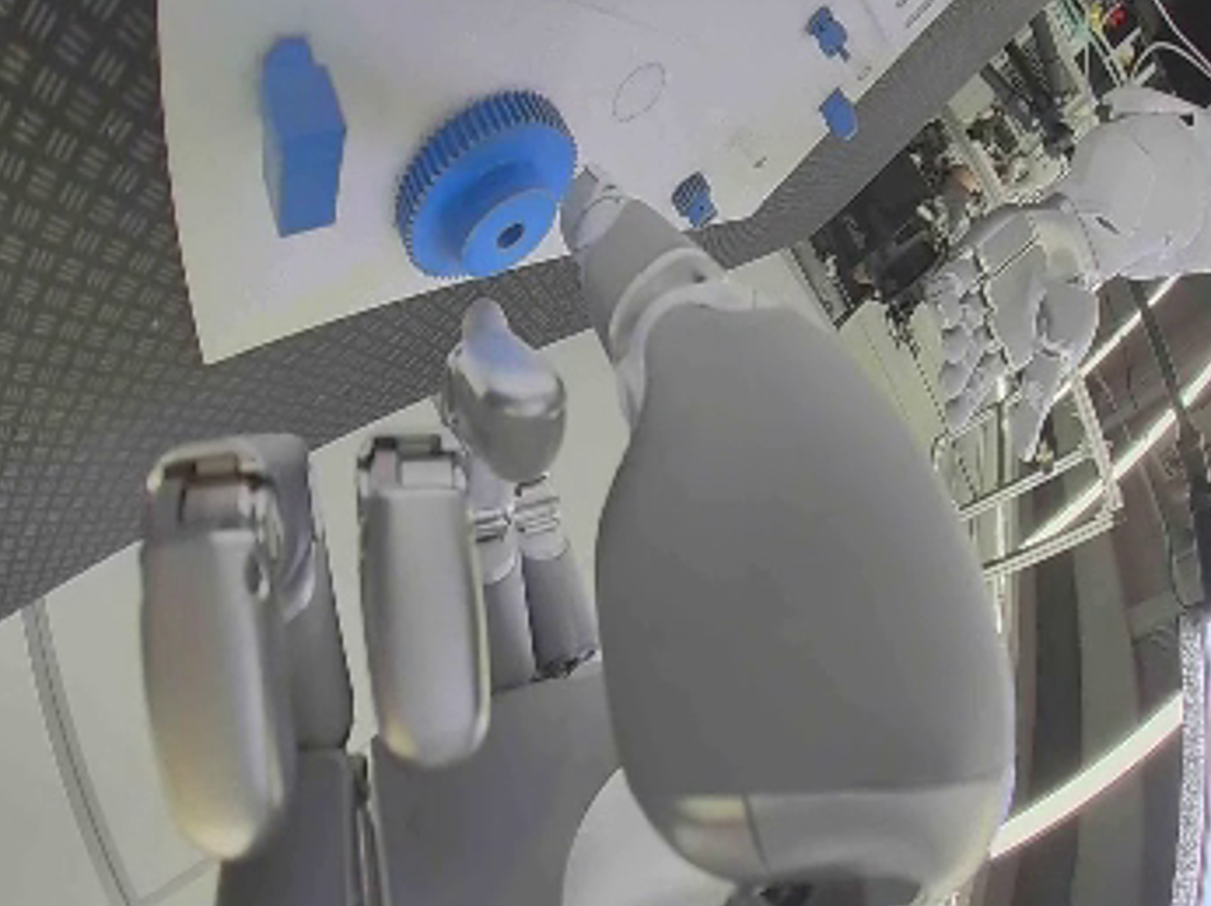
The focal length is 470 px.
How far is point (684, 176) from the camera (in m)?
0.251
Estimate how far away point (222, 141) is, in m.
0.075
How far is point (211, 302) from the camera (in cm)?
10.6
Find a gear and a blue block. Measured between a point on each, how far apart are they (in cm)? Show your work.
Gear: pixel (488, 187), depth ≈ 13.0 cm
Blue block: pixel (302, 134), depth ≈ 6.7 cm
Gap across the image ≈ 2.2 cm
Depth gap = 13.0 - 6.7 = 6.3 cm
Straight-line distance = √(gap across the image² + depth gap²) = √(2.2² + 6.3²) = 6.7 cm
